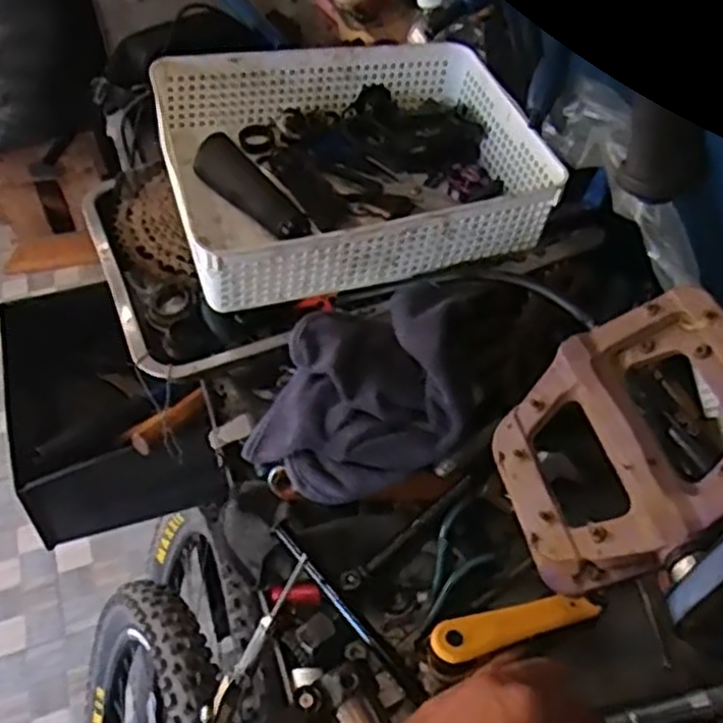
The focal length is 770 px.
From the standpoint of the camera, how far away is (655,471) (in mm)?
272

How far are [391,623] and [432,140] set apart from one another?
1.503 ft

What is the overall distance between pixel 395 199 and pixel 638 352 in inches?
17.72

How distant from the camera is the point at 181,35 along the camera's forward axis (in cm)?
97.3

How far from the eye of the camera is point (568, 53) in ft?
2.048

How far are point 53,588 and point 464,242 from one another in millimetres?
1238

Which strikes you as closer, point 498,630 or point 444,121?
point 498,630

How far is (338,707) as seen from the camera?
0.488 metres

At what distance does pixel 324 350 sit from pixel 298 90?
311mm

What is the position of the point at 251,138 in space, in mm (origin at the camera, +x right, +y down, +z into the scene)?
(-108, -218, 757)

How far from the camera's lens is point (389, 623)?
0.570 m

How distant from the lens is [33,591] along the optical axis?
151.1 cm

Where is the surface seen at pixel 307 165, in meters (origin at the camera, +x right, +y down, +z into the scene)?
(-0.051, -0.183, 0.722)

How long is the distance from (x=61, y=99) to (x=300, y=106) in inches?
45.57

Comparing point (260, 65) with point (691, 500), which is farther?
point (260, 65)

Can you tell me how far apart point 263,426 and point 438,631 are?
0.681ft

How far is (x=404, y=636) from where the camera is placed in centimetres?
55.9

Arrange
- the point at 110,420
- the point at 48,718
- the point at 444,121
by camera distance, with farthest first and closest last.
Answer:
the point at 48,718, the point at 110,420, the point at 444,121

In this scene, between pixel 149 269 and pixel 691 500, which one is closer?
pixel 691 500

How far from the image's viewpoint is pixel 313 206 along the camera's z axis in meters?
0.716

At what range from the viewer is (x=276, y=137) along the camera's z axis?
0.773 metres

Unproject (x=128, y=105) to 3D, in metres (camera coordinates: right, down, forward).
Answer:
(-0.309, -0.340, 1.028)

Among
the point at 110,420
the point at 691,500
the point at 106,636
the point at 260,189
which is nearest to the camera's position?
the point at 691,500
